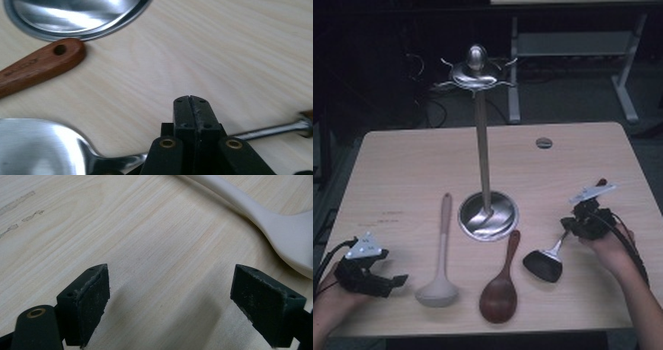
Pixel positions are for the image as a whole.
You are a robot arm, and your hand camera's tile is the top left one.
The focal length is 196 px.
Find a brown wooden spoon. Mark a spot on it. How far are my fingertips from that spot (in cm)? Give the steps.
Where the fingertips would meet: pixel (185, 108), depth ≈ 11.2 cm
Brown wooden spoon: pixel (29, 70), depth ≈ 14.0 cm
Forward = object depth − fingertip depth = 14.0 − 11.2 = 2.8 cm
Right of the fingertips ≈ -11.1 cm
Down from the fingertips ≈ -2.6 cm
Total distance = √(forward² + right² + down²) = √(2.8² + (-11.1)² + (-2.6)²) = 11.7 cm
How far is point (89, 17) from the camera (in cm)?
17.2
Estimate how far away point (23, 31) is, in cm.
17.0
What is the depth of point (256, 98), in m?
0.142
